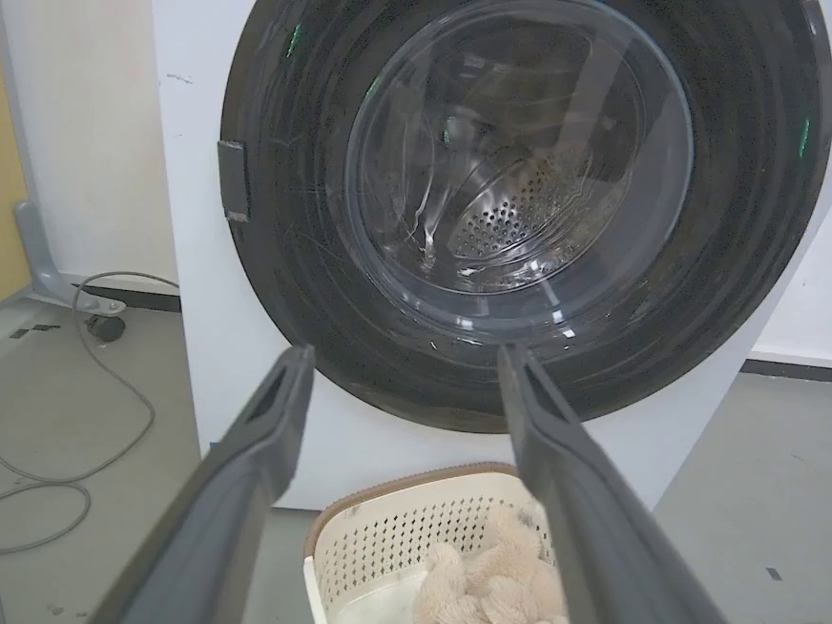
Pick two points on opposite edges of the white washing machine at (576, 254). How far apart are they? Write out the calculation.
Real size ≈ 57.1 cm
Opposite edges: (176, 254), (801, 254)
Apparent size = 801 - 176 = 625 px
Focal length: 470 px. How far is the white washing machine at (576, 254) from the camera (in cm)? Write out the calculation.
Distance from the camera = focal length * real size / apparent size = 470 * 57.1 / 625 = 42.9 cm
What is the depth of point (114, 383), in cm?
85.6
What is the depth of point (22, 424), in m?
0.745
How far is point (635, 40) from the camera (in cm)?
36.2
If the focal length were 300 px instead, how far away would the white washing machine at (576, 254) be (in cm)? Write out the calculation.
Distance from the camera = focal length * real size / apparent size = 300 * 57.1 / 625 = 27.4 cm
